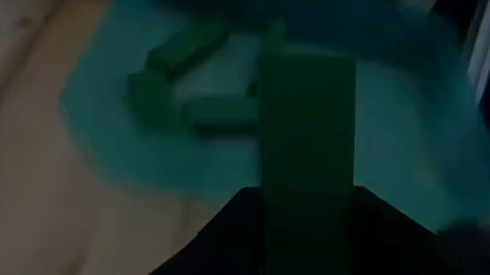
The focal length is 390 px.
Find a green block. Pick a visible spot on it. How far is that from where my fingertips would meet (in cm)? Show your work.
Where the fingertips would meet: pixel (306, 209), depth: about 11.0 cm
Green block: pixel (307, 82), depth: about 9.2 cm
Forward = object depth - fingertip depth = 9.2 - 11.0 = -1.8 cm
Right of the fingertips: about -0.1 cm
Down from the fingertips: about -3.3 cm
Distance = sqrt(forward^2 + right^2 + down^2) = sqrt((-1.8)^2 + (-0.1)^2 + (-3.3)^2) = 3.8 cm
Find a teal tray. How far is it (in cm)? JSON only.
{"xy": [426, 155], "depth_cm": 30.2}
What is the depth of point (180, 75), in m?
0.30
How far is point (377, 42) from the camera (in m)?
0.35
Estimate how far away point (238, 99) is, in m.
0.28
